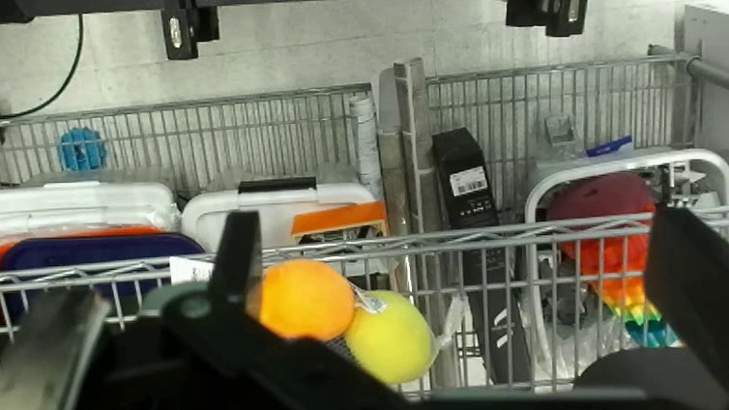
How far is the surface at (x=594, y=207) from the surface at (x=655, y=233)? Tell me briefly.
95 cm or so.

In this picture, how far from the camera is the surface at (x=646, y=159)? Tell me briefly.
Depth: 108 cm.

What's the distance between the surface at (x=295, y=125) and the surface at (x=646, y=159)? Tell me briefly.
approx 57 cm

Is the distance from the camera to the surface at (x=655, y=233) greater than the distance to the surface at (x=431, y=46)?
No

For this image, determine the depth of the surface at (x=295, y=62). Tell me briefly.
The surface at (x=295, y=62) sits about 124 cm away.

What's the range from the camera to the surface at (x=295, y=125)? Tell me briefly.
Roughly 125 cm.

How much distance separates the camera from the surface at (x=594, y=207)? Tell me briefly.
Its depth is about 108 cm.

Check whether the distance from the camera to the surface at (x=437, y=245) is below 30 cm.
No

